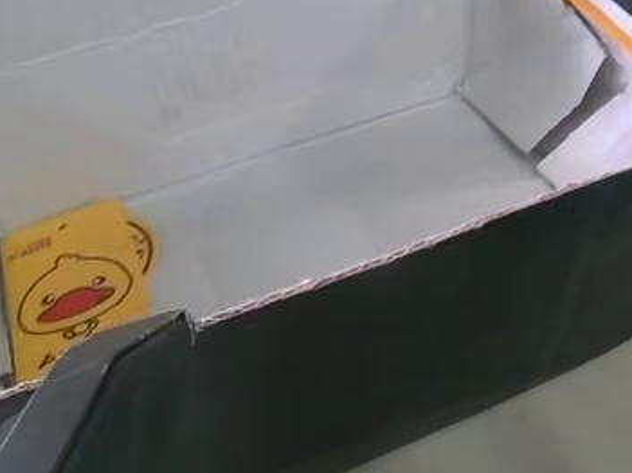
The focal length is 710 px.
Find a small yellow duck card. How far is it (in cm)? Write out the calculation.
Pixel: (76, 283)
Edges: (6, 312), (156, 252)
Size in the image = √((156 − 6)² + (312 − 252)²) = 162 px
Physical size ≈ 4.8 cm
Depth = focal length × physical size ÷ size in the image = 710 × 4.8 ÷ 162 = 21.0 cm
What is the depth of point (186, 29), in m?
0.218
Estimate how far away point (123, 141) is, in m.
0.232
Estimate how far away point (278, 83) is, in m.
0.244
